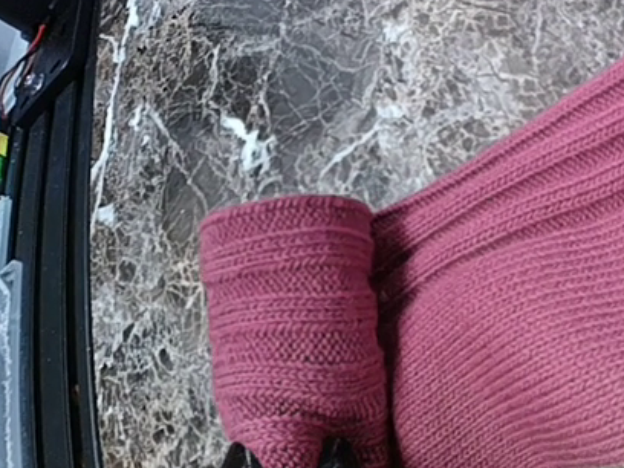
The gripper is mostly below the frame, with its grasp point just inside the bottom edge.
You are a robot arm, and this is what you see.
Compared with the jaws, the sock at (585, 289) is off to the right.
